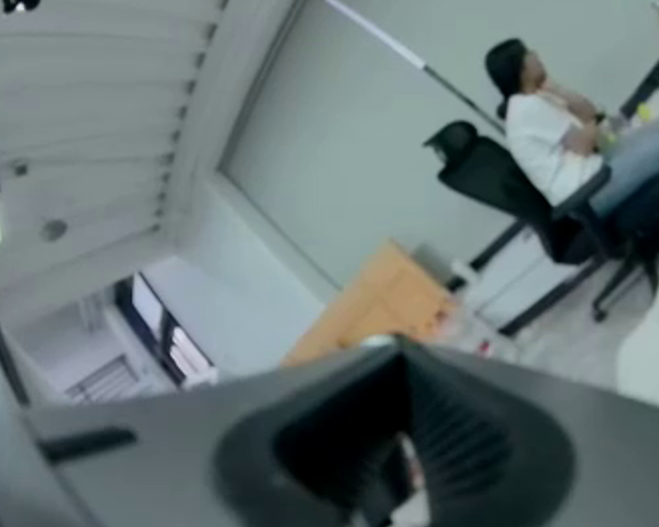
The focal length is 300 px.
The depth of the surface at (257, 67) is 6 ft.
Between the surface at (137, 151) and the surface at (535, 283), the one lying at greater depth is the surface at (137, 151).
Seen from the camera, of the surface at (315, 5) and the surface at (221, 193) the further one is the surface at (221, 193).
